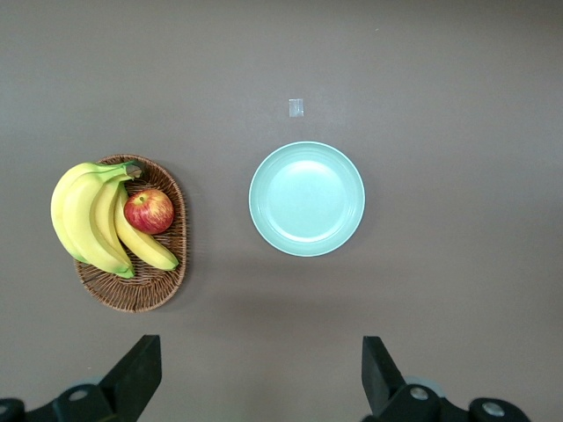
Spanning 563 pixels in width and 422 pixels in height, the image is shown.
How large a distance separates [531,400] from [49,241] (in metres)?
0.947

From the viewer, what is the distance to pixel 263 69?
0.590 metres

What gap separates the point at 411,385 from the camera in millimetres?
111

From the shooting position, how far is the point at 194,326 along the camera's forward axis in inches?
25.21

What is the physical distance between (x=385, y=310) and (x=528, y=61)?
0.492 meters

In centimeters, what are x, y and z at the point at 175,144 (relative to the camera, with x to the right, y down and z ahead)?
(-19.5, -12.6, 60.9)

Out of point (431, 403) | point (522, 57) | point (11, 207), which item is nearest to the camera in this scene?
point (431, 403)

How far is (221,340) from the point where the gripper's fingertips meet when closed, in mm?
519

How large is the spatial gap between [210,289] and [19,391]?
0.440m

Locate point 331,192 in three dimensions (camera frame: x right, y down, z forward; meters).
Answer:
(0.082, -0.038, 0.599)

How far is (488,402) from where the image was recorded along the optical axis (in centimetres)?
9.9

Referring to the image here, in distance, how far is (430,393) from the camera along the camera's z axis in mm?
104

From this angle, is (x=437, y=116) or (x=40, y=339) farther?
(x=40, y=339)

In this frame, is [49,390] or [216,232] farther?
[49,390]

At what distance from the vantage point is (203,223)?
621 mm

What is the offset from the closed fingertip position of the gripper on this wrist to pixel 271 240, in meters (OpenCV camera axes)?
(-0.012, -0.018, 0.431)

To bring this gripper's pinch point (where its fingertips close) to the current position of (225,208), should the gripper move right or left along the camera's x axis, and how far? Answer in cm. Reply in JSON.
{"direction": "left", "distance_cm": 9.5}

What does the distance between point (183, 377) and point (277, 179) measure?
420 mm

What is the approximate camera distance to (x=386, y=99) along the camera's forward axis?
1.922 feet

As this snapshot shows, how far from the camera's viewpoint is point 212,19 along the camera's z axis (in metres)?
0.585

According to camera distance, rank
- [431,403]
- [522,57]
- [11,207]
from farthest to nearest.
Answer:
[11,207] > [522,57] > [431,403]

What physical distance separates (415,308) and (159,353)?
1.841 ft

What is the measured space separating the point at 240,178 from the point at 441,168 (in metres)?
0.353

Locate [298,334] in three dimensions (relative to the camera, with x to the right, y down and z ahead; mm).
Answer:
(27, 223, 633)

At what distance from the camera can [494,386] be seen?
62.7 cm

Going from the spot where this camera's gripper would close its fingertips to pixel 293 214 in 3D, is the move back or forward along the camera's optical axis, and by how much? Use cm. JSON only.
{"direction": "forward", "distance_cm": 44.1}

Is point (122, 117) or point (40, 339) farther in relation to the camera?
point (40, 339)
